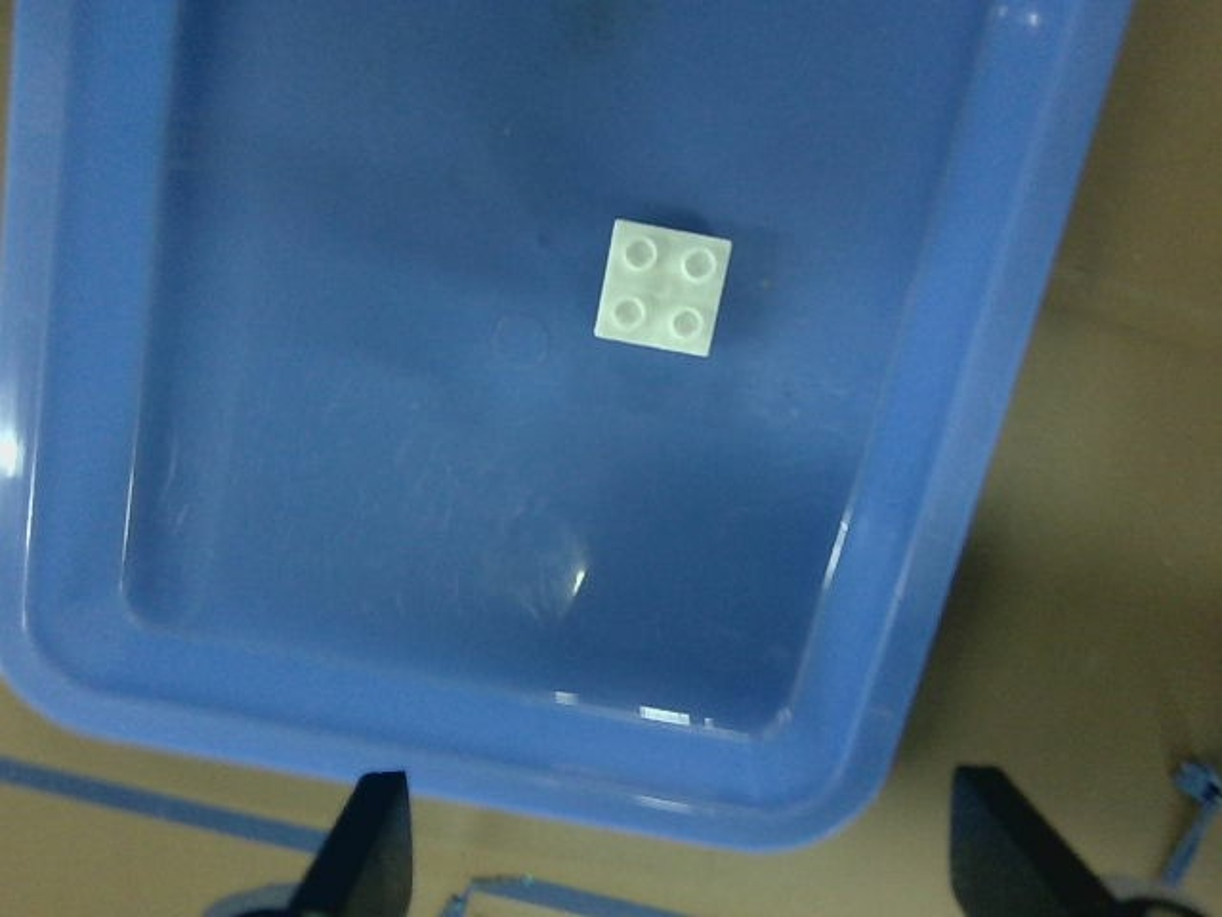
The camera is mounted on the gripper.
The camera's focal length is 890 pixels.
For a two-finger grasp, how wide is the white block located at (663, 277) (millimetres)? 33mm.
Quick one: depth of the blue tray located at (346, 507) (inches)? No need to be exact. 11in.
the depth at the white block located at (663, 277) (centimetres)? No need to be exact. 24cm.
